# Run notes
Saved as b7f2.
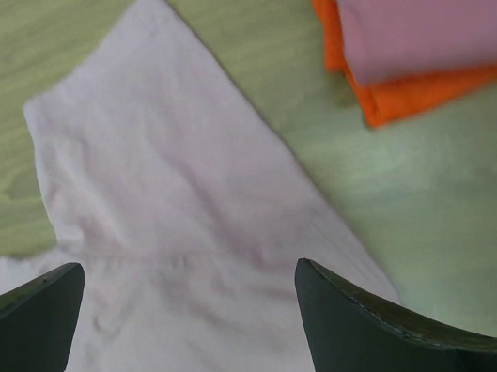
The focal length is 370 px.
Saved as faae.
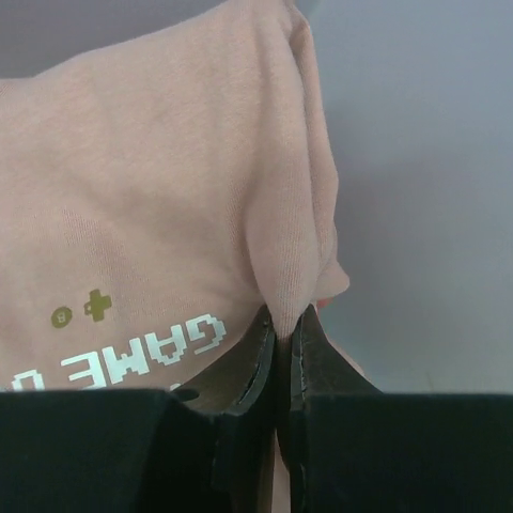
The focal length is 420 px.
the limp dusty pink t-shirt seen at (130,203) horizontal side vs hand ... Left
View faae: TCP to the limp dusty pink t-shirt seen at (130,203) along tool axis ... 34 millimeters
